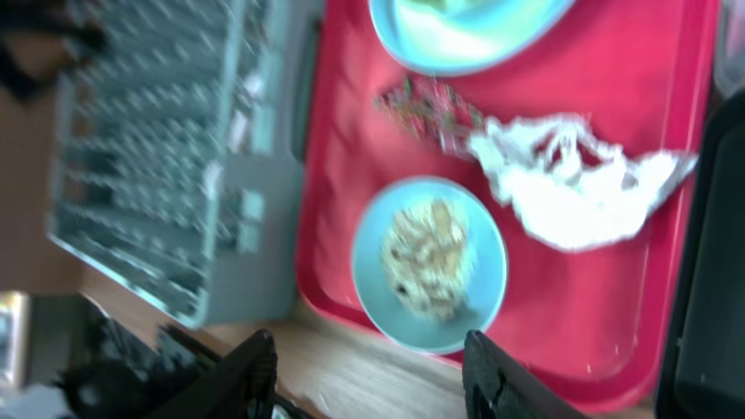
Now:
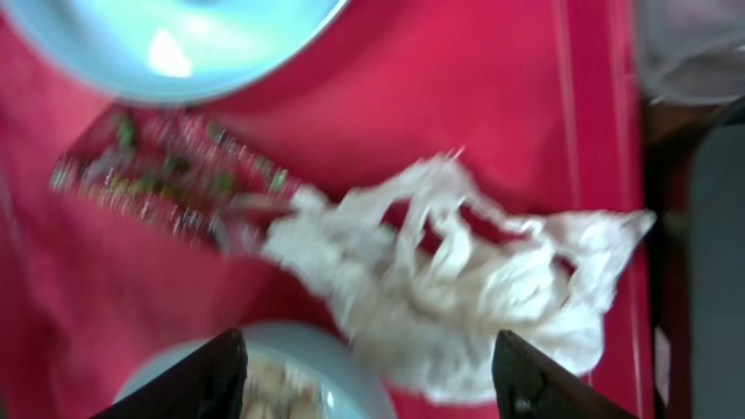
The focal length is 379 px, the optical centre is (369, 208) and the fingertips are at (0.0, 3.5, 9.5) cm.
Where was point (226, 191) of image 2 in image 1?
[449, 122]
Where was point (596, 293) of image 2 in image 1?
[649, 196]
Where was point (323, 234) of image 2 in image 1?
[497, 144]
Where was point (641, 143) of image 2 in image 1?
[706, 121]
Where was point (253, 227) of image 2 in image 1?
[459, 140]
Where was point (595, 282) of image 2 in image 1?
[648, 189]
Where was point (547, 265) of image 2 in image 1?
[619, 176]
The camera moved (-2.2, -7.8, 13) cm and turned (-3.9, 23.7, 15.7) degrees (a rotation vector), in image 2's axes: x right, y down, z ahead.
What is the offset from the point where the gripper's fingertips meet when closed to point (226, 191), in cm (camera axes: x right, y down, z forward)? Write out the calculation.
Same point in image 1: (449, 122)
Lens distortion: small
With the camera's turn undone = (449, 122) rotated by (3.9, -23.7, -15.7) degrees = (261, 96)
Shift in y = 96 − 191 = -95 px
Pixels from centre = 96 − 208 = -112 px
Depth = (focal length × move down − pixels from centre × move ahead) ÷ shift = (379 × (-7.8) − (-112) × 13) ÷ (-95) = (-2956.2 − (-1456)) ÷ (-95) = -1500.2 ÷ (-95) = 15.8 cm
Right of the camera = (x − centre x) × depth ÷ focal length = (226 − 369) × 15.8 ÷ 379 = -6.0 cm
Down from the camera = (y − centre y) × depth ÷ focal length = (191 − 208) × 15.8 ÷ 379 = -0.7 cm
From the fingertips = (right, down, depth) − fingertips = (-6.0, -0.7, 15.8) − (0.0, 3.5, 9.5) = (-6.0, -4.2, 6.3) cm
If I closed now, would that point be between the fingertips? no
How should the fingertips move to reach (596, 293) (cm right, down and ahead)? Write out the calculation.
Same point in image 1: (649, 196)
Lens distortion: small
With the camera's turn undone = (649, 196) rotated by (3.9, -23.7, -15.7) degrees = (444, 131)
Shift in y = 131 − 293 = -162 px
Pixels from centre = 131 − 208 = -77 px
Depth = (focal length × move down − pixels from centre × move ahead) ÷ shift = (379 × (-7.8) − (-77) × 13) ÷ (-162) = (-2956.2 − (-1001)) ÷ (-162) = -1955.2 ÷ (-162) = 12.1 cm
Right of the camera = (x − centre x) × depth ÷ focal length = (596 − 369) × 12.1 ÷ 379 = 7.2 cm
Down from the camera = (y − centre y) × depth ÷ focal length = (293 − 208) × 12.1 ÷ 379 = 2.7 cm
From the fingertips = (right, down, depth) − fingertips = (7.2, 2.7, 12.1) − (0.0, 3.5, 9.5) = (7.2, -0.8, 2.6) cm
If I closed now, would that point be between the fingertips? no
